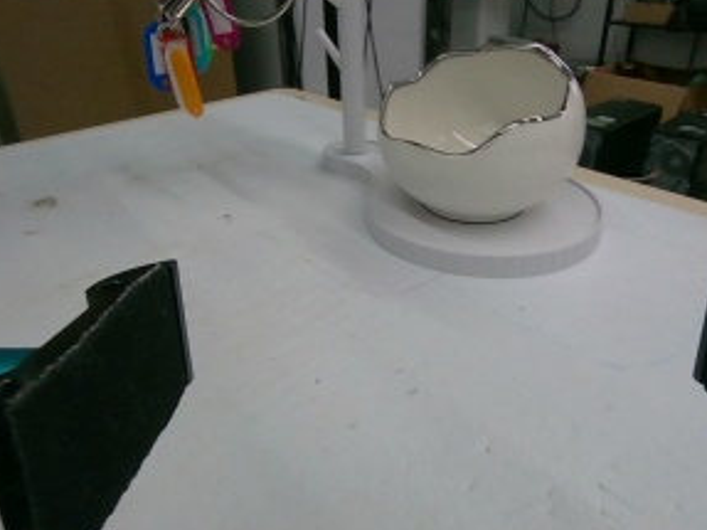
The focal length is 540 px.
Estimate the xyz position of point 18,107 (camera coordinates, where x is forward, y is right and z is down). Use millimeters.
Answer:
(1532, -934, -441)

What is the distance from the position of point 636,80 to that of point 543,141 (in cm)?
242.9

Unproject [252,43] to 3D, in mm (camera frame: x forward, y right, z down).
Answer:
(2152, -402, -889)

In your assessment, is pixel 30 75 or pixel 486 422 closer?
pixel 486 422

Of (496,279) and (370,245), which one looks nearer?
(496,279)

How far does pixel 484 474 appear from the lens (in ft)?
0.659

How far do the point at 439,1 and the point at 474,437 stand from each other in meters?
3.047

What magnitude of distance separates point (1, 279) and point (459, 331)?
11.13 inches

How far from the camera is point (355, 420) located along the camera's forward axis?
0.226 m

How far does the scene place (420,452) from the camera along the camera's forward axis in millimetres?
211

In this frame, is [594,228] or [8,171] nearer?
[594,228]

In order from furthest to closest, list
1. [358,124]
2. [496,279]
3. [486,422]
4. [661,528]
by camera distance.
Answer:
[358,124] → [496,279] → [486,422] → [661,528]

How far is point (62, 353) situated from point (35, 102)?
69.99 inches

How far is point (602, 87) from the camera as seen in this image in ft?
7.943

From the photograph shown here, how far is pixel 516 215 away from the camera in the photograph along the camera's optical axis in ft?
1.173

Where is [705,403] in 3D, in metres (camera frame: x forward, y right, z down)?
(0.224, 0.153, 0.060)

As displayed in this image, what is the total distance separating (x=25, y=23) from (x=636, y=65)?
2.595 m

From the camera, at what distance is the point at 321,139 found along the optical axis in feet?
1.850

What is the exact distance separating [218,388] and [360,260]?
12.9cm

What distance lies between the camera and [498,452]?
0.209m

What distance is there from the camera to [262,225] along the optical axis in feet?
1.280

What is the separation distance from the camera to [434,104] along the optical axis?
0.386 meters

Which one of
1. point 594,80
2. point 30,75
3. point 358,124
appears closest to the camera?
point 358,124
